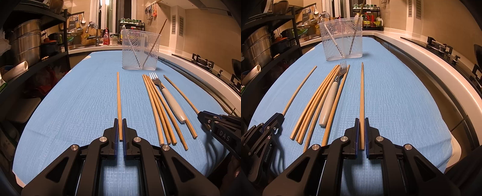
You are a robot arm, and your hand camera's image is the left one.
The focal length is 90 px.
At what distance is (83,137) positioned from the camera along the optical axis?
10.7 centimetres

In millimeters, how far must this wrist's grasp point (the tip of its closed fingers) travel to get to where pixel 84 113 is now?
64

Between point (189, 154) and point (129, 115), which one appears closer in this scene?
point (189, 154)

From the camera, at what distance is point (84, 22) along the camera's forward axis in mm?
983

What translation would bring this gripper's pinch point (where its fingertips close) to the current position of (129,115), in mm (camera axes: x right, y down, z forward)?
(15, -7, 14)

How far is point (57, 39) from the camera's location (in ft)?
2.210

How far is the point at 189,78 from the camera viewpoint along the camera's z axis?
378 millimetres

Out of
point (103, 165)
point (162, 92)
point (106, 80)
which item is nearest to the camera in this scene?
point (103, 165)

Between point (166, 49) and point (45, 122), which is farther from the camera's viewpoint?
point (166, 49)

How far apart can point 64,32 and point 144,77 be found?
0.919m

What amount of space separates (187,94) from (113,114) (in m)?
0.207

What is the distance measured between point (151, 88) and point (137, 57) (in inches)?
6.77

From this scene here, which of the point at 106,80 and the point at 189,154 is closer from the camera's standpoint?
the point at 189,154

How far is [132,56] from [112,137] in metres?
0.308

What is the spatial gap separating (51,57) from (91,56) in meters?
0.312

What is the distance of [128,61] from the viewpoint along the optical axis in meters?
0.328

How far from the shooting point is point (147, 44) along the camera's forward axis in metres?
0.291

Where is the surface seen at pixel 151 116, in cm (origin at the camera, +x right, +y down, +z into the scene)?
(5.0, 2.9, 14.3)

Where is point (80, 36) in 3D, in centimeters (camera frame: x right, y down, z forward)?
(-60.9, -93.4, 107.8)

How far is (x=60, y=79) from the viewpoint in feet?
2.644

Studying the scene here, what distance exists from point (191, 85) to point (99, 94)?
0.313 meters

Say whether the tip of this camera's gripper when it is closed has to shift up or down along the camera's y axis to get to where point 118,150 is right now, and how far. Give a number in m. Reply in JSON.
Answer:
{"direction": "down", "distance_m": 0.026}

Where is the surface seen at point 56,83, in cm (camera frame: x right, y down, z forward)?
(-56.3, -13.0, 65.5)

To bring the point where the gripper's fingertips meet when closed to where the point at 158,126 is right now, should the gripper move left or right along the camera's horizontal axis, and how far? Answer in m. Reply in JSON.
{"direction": "right", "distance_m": 0.054}

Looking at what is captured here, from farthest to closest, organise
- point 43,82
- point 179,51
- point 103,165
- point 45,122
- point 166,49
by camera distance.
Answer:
point 166,49 > point 179,51 > point 43,82 > point 45,122 > point 103,165

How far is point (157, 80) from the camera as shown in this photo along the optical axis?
0.815 ft

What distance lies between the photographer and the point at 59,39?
696mm
